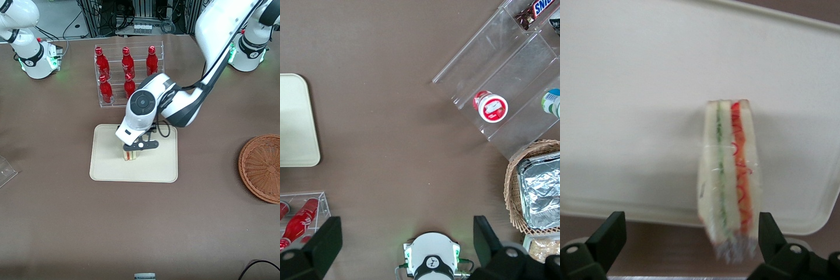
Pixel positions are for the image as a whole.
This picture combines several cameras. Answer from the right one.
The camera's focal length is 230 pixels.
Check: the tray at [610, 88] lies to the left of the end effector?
yes

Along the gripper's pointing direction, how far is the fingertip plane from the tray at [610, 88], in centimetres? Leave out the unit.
9.9

